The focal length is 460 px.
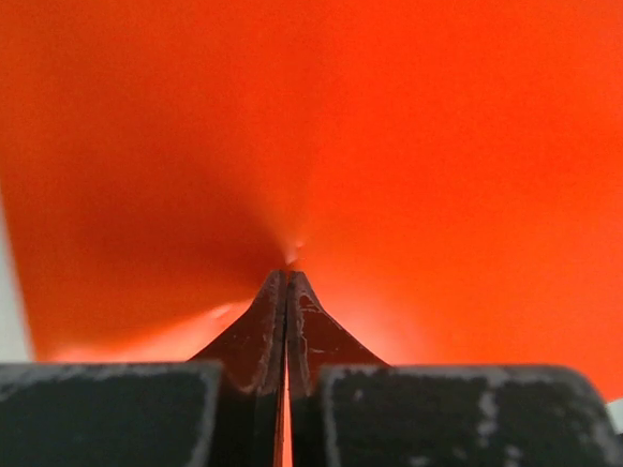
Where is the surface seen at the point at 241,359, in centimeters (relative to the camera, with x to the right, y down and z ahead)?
(-1.2, 2.2, 8.0)

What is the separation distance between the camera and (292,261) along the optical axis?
171 mm

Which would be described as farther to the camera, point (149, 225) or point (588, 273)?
point (588, 273)

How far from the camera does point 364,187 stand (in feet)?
0.562

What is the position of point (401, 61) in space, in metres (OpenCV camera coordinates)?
(0.031, -0.060, 0.162)

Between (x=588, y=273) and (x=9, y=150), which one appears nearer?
(x=9, y=150)

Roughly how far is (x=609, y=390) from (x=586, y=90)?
6.43 inches

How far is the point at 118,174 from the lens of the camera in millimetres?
154

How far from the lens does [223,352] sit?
83 mm

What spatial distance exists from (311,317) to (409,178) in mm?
90

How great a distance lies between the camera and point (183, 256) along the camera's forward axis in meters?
0.165

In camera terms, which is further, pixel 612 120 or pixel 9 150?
pixel 612 120

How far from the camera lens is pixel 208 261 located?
0.548 ft

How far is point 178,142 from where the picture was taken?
15.4cm

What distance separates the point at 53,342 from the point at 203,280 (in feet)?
0.202

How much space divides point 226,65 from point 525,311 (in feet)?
0.544

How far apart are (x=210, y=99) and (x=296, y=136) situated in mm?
32

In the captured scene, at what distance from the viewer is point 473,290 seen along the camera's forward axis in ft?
0.649

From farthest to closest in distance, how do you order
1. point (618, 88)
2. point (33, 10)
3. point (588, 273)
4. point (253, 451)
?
point (588, 273)
point (618, 88)
point (33, 10)
point (253, 451)

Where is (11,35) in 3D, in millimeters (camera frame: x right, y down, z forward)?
(-94, -62, 139)

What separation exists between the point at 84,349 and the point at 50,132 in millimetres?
81

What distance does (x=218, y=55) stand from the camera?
0.148 meters

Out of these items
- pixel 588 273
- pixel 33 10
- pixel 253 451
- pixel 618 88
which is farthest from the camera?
pixel 588 273
